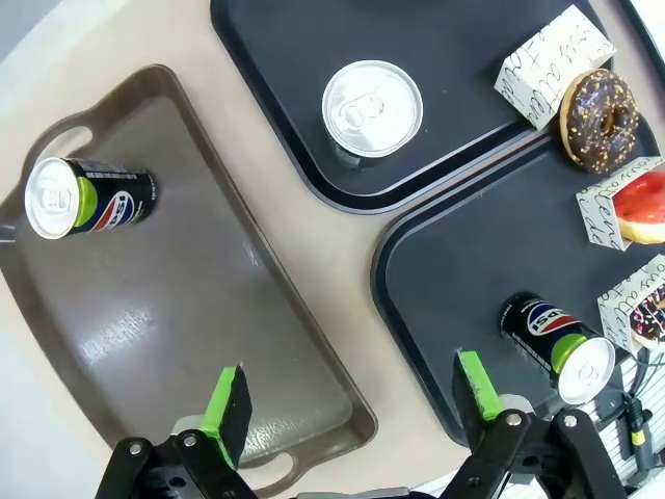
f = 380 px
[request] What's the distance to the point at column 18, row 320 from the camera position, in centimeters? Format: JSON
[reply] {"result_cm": 33.4}
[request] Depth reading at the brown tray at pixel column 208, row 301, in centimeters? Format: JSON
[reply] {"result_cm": 32.1}
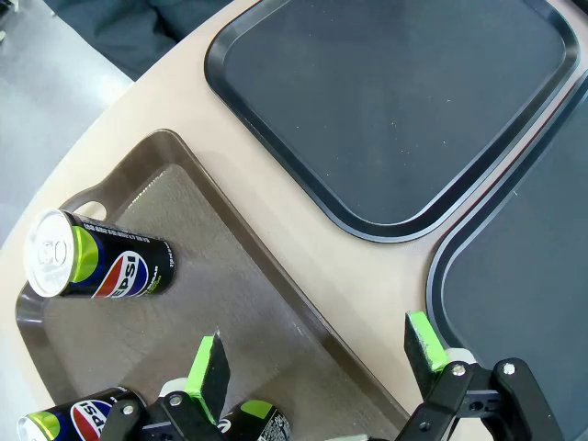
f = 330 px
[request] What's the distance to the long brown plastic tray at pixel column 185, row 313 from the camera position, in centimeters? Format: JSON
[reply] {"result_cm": 25.5}
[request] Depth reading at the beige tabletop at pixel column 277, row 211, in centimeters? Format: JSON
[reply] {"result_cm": 25.5}
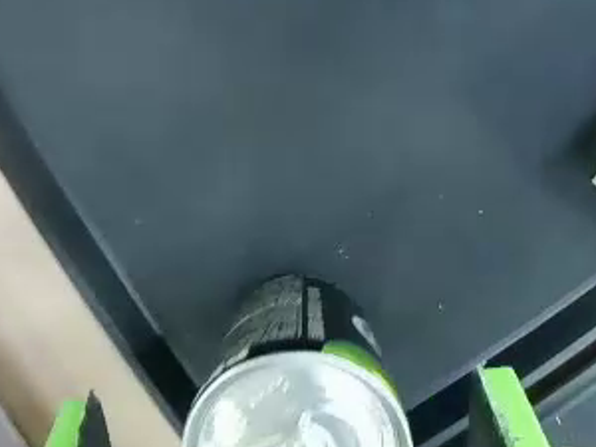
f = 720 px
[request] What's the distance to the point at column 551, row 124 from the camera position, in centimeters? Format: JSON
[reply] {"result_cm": 26.1}
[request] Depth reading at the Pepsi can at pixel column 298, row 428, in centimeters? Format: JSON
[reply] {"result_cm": 15.2}
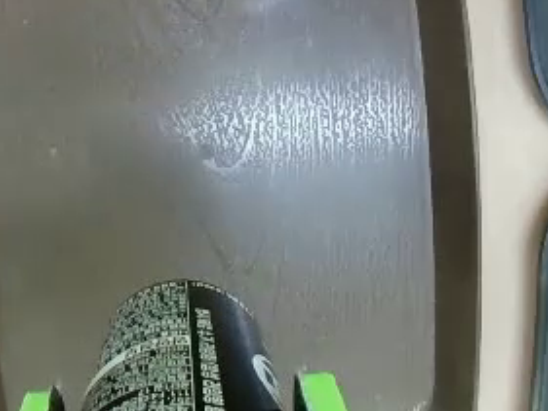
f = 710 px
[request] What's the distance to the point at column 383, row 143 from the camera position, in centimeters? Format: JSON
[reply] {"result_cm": 38.3}
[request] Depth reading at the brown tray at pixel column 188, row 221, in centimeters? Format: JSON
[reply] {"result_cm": 37.3}
